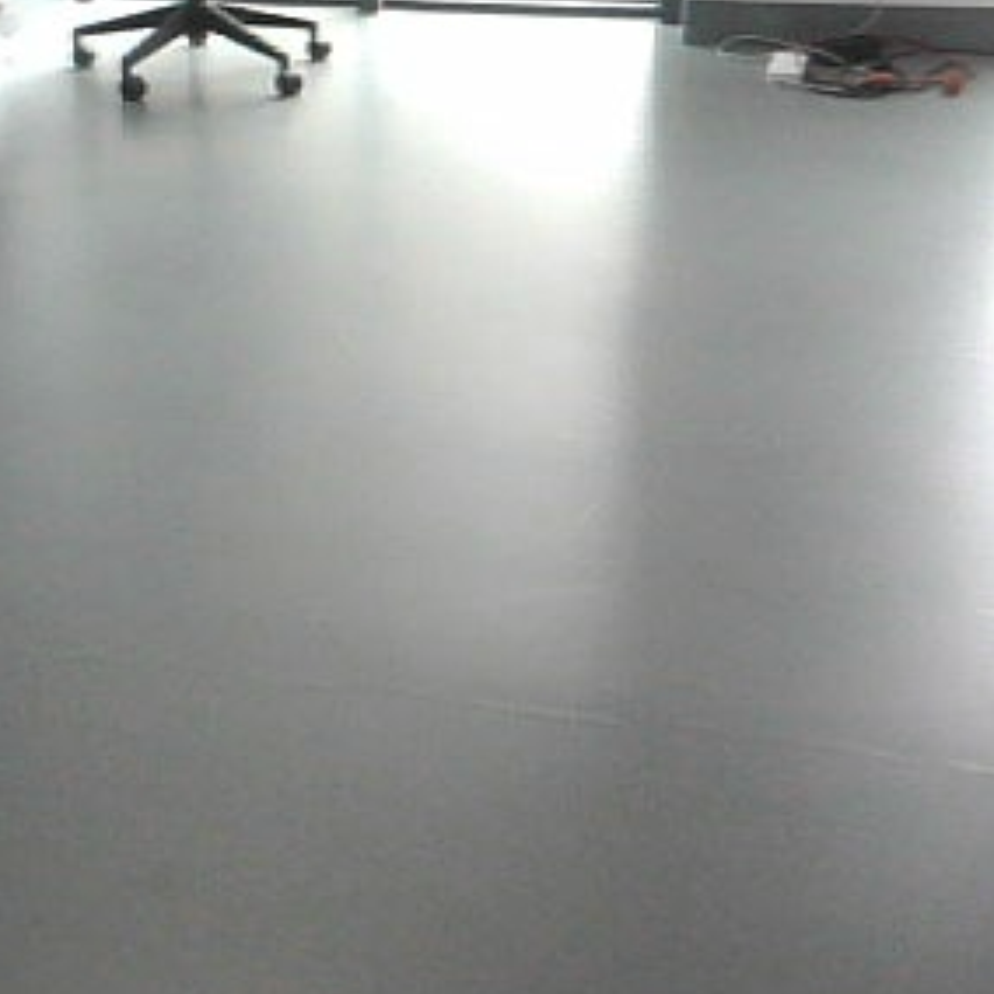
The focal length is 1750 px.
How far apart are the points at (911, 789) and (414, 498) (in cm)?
75.7
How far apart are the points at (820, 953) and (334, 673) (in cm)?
59.7
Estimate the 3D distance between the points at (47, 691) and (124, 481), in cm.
47.7
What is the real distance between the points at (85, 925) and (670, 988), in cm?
47.9
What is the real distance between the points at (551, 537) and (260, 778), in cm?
56.2
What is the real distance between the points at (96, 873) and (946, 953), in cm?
70.9
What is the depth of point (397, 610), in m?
1.94
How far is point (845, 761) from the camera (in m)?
1.63
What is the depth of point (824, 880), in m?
1.49
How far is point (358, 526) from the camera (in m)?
2.06
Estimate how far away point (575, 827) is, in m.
1.55
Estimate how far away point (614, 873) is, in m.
1.49
